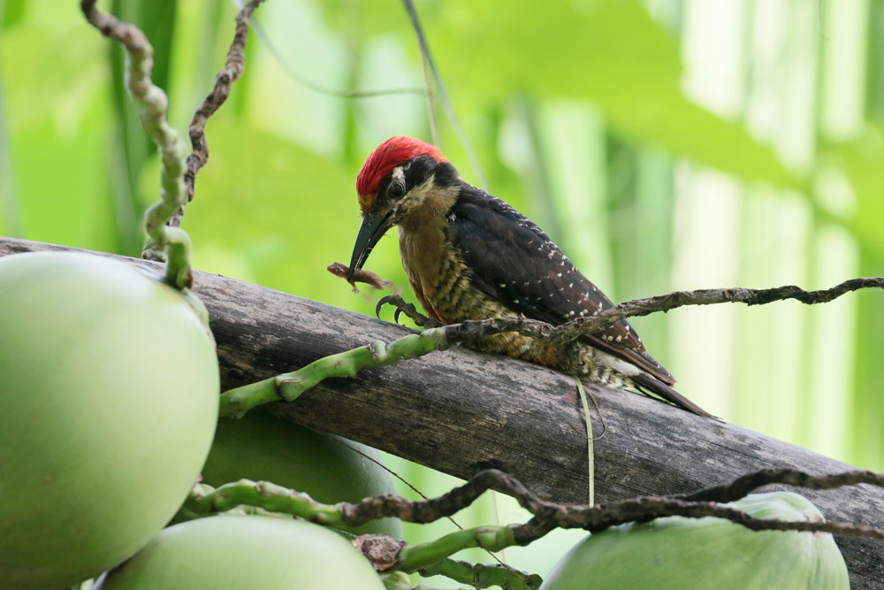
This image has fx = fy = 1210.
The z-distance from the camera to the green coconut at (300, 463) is fifty-eight centimetres.
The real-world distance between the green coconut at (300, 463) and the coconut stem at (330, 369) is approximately six centimetres.
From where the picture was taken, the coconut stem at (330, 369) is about fifty-four centimetres away.
